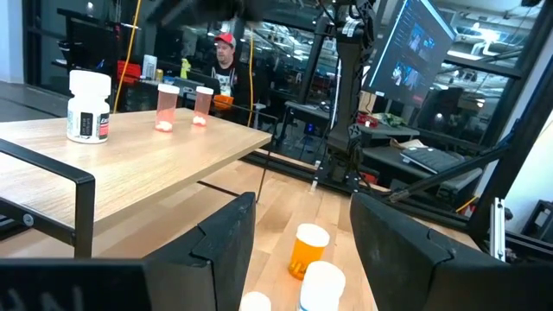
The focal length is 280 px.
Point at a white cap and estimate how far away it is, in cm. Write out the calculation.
Location: (89, 82)
Edge pixels: (89, 94), (91, 71)
Size in pixels = sqrt((91 - 89)^2 + (94 - 71)^2) = 23 px
Physical size: about 2.3 cm
Distance = focal length * physical size / size in pixels = 280 * 2.3 / 23 = 28.0 cm
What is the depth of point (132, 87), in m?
2.196
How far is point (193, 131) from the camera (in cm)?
42.2
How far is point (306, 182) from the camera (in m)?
0.772
